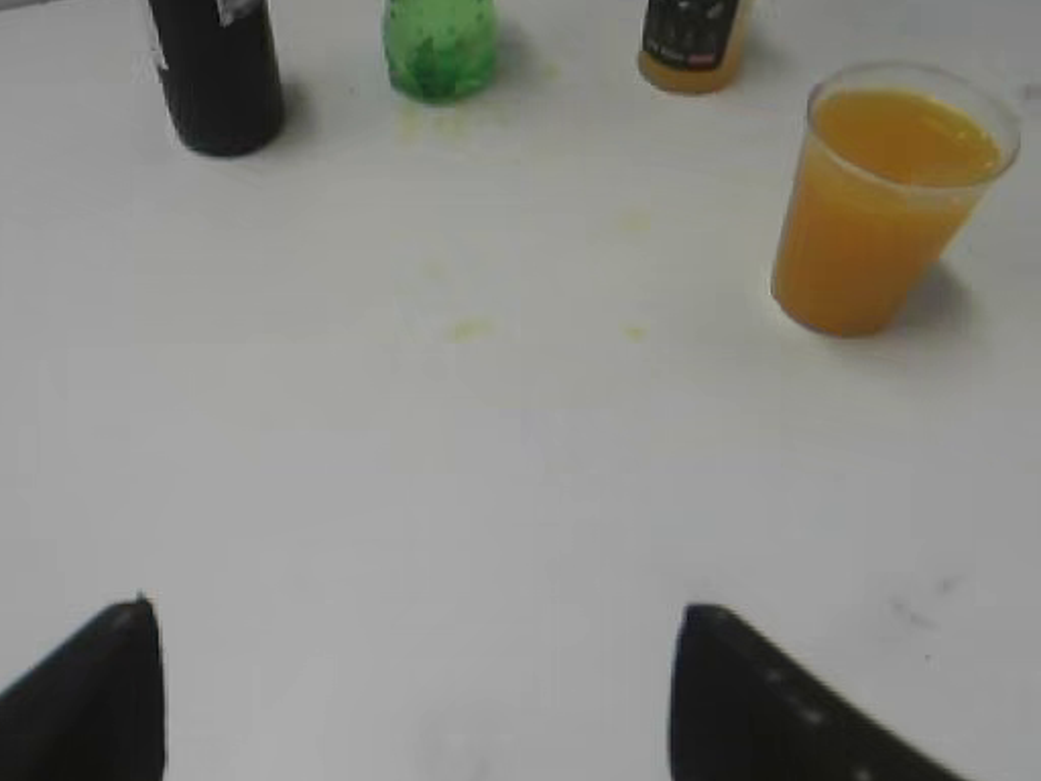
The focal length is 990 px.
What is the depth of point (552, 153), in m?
0.518
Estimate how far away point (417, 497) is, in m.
0.402
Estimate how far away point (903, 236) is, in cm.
37.0
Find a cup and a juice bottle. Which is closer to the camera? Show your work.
Cup: pixel (903, 147), depth: about 37.3 cm
Juice bottle: pixel (700, 3), depth: about 50.0 cm
Compare the depths: 37.3 < 50.0
Answer: cup
